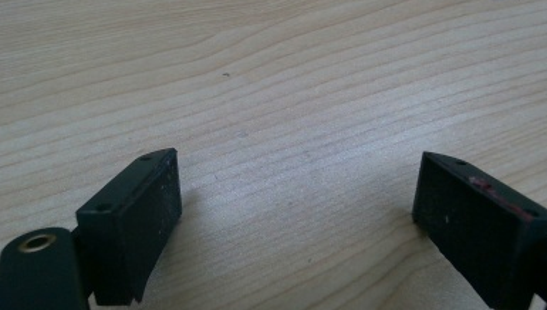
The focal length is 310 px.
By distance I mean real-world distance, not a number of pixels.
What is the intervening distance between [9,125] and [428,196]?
15.3cm

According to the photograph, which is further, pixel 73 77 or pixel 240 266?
pixel 73 77

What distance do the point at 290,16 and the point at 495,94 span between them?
3.86 inches

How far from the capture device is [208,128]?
0.12 m

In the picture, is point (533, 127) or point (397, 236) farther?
point (533, 127)

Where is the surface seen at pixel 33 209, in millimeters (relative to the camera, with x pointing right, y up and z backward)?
(-84, -19, -105)

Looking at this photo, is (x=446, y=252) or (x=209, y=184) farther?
(x=209, y=184)

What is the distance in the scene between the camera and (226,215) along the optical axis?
10.7 centimetres

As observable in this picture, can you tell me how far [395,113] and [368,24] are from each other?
5.2 centimetres

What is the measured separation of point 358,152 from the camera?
119 mm

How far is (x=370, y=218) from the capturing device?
0.11 m

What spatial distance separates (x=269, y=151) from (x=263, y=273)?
0.04 metres

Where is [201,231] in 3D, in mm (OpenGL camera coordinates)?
(-25, -26, -104)

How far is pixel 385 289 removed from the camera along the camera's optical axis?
98 millimetres

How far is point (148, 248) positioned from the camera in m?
0.07

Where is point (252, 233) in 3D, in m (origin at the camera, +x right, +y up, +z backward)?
(-0.007, -0.027, -0.104)

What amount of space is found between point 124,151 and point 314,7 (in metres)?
0.11

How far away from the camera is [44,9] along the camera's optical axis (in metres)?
0.15

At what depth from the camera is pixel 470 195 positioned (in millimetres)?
72

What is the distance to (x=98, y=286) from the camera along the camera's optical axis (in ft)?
0.21

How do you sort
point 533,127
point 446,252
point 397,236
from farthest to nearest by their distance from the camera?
1. point 533,127
2. point 397,236
3. point 446,252

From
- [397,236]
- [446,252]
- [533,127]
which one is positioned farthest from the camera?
[533,127]

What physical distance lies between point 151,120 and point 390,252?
10.1 cm
